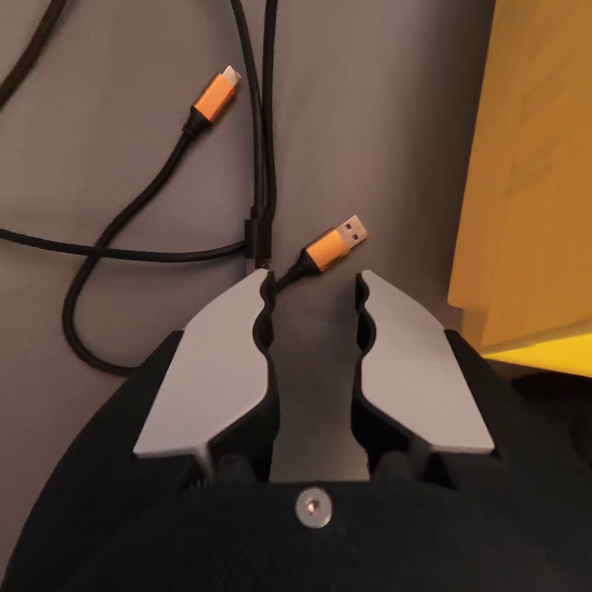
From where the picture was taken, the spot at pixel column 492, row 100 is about 12.6cm away.
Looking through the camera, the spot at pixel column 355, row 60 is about 15.3cm away.
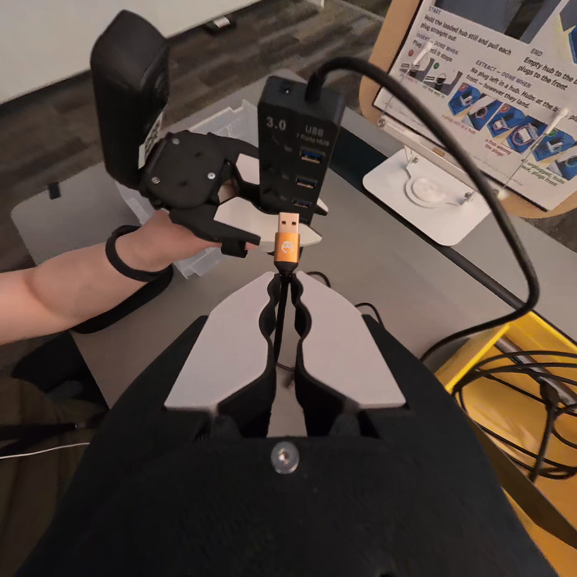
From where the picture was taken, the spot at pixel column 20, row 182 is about 151.6cm away.
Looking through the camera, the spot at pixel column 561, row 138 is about 26.9cm away.
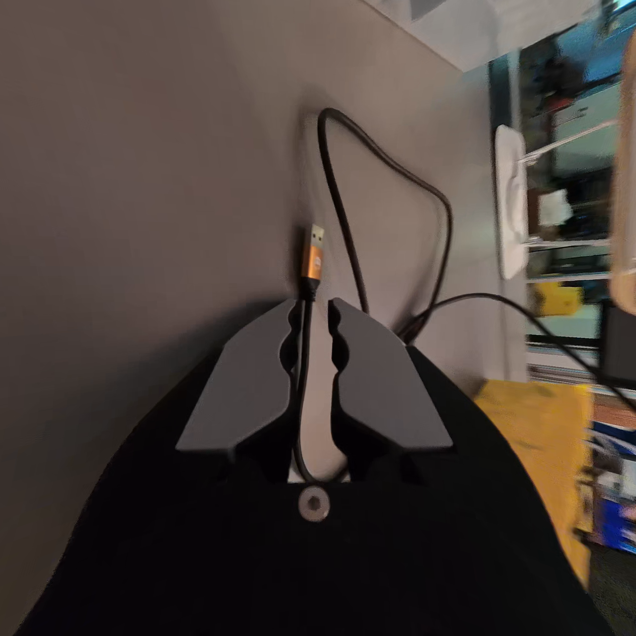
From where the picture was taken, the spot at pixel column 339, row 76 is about 16.5cm away.
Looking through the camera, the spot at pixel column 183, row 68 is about 10.6cm away.
